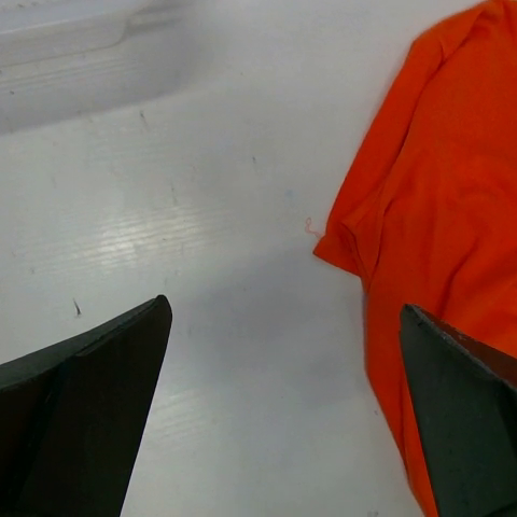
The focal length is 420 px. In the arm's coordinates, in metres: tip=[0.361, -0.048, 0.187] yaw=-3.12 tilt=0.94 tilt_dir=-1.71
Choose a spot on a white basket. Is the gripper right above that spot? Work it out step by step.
White basket: pixel (1, 32)
Spot straight below the gripper: (244, 293)
Gap right in the image ≈ -0.124 m
Gap up in the image ≈ 0.126 m
Image right, in the arm's axes = (cos(yaw), sin(yaw)) = (cos(-3.12), sin(-3.12)) = (-1.000, -0.022)
Image up, in the arm's axes = (-sin(yaw), cos(yaw)) = (0.022, -1.000)
Move = gap right × image right + gap up × image up = -0.124 × (-1.000, -0.022) + 0.126 × (0.022, -1.000) = (0.127, -0.123) m
Goal = tip + move = (0.361, -0.048) + (0.127, -0.123) = (0.488, -0.171) m
Length of the move = √(0.127² + (-0.123)²) = 0.177 m
Lined up (within 0.02 m)? 0.177 ≥ 0.02, so no
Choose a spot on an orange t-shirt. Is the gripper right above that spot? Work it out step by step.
Orange t-shirt: pixel (487, 180)
Spot straight below the gripper: (244, 293)
Gap right in the image ≈ 0.191 m
Gap up in the image ≈ 0.094 m
Image right, in the arm's axes = (cos(yaw), sin(yaw)) = (cos(-3.12), sin(-3.12)) = (-1.000, -0.022)
Image up, in the arm's axes = (-sin(yaw), cos(yaw)) = (0.022, -1.000)
Move = gap right × image right + gap up × image up = 0.191 × (-1.000, -0.022) + 0.094 × (0.022, -1.000) = (-0.189, -0.098) m
Goal = tip + move = (0.361, -0.048) + (-0.189, -0.098) = (0.172, -0.146) m
Length of the move = √((-0.189)² + (-0.098)²) = 0.213 m
Lined up (within 0.02 m)? 0.213 ≥ 0.02, so no
